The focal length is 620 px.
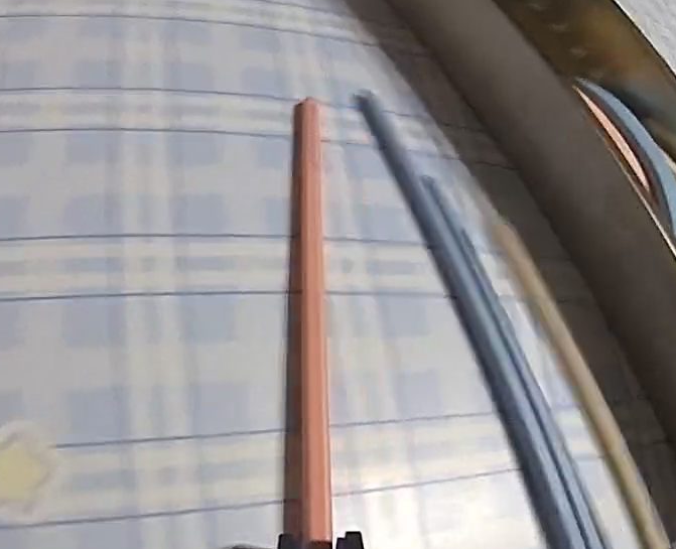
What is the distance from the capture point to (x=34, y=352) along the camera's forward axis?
0.406ft

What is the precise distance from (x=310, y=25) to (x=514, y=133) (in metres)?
0.080

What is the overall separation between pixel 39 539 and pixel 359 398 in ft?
0.265

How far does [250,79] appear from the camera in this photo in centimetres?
18.5

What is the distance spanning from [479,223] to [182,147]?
9.2 centimetres

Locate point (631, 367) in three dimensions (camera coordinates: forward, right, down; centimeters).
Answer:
(19.3, 10.0, 2.8)

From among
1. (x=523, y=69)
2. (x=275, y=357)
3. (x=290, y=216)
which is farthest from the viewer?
(x=523, y=69)

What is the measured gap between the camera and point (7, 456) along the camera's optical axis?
0.364 ft

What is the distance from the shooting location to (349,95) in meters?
0.198

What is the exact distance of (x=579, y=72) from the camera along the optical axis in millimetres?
262

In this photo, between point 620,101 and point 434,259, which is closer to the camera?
point 434,259

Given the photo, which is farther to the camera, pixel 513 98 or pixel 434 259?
pixel 513 98

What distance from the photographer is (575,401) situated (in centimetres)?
17.5

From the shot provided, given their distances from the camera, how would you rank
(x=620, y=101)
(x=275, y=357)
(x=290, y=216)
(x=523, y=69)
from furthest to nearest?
(x=620, y=101) → (x=523, y=69) → (x=290, y=216) → (x=275, y=357)

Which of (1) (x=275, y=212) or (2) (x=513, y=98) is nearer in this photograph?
(1) (x=275, y=212)

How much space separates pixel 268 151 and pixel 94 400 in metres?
0.085

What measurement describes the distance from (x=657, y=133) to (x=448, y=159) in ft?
0.364

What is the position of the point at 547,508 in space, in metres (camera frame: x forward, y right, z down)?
(0.154, 0.058, 0.061)

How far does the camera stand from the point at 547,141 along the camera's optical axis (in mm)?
196

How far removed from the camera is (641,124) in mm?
224

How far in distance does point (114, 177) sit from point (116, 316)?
0.039 m

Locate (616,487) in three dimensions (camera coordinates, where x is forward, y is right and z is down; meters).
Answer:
(0.167, 0.085, 0.061)

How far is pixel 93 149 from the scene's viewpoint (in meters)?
0.153
